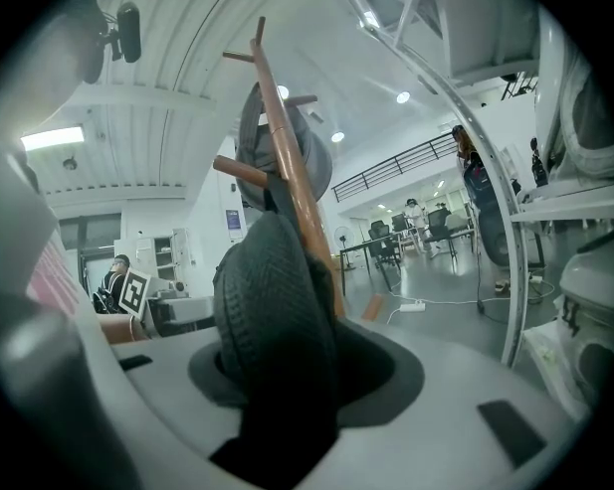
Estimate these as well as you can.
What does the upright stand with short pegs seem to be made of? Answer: It seems to be made of brown wood.
Tell me the distance from the viewpoint to pixel (346, 188). (in feet) Answer: 18.1
How far does pixel (370, 137) lie from the point of view of this shot, in feet? Answer: 15.3
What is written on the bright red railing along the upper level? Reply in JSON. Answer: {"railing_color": "black", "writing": null, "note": "The upper-level railing is black, not bright red, and no writing can be seen on it."}
the depth at pixel (416, 267), in feet? Answer: 8.0
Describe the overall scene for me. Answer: This is a wide, fisheye view of a bright indoor workspace with white walls and a high ceiling. In front is a wooden peg stand on a pale surface, with dark, soft-looking items hanging on it. Behind it are desks, office chairs and a few people, with a railed upper level further back.
